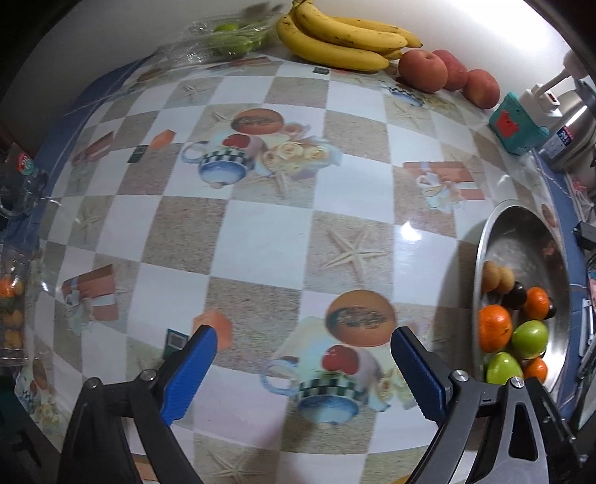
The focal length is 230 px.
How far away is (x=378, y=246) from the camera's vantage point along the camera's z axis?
0.167 meters

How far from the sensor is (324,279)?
15.9cm

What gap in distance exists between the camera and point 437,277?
0.163 meters

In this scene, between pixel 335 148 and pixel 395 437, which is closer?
pixel 395 437

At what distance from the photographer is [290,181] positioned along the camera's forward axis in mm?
177

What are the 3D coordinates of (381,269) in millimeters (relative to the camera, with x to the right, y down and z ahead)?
(59, 6, 163)

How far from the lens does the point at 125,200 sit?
16.7 centimetres

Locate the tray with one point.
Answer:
[522, 231]

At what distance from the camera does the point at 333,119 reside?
7.75 inches

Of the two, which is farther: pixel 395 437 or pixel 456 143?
pixel 456 143

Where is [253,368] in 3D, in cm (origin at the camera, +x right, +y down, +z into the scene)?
(-3.3, 7.2, 14.0)

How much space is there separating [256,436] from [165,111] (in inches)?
13.47

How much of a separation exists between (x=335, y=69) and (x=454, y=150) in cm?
18.6

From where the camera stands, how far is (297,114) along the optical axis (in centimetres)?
19.6

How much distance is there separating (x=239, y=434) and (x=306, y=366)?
0.244 ft

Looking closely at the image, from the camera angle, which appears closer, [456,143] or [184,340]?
[184,340]

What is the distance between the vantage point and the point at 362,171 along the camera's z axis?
18.3 cm

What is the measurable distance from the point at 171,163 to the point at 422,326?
261 mm

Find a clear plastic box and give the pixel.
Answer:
(227, 40)
